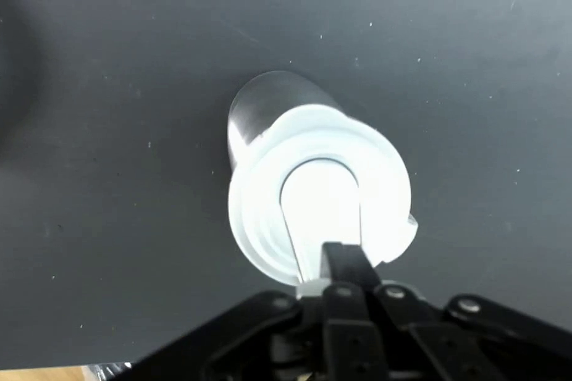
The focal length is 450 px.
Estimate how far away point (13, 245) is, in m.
0.469
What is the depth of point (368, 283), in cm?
13.8
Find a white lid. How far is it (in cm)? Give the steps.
Pixel: (313, 133)
Edge pixels: (229, 212), (405, 169)
Span in the image = √((405 − 229)² + (212 − 169)²) = 181 px
True span ≈ 8.4 cm
Distance = focal length × true span / span in the image = 450 × 8.4 / 181 = 20.9 cm
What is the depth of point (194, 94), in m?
0.419
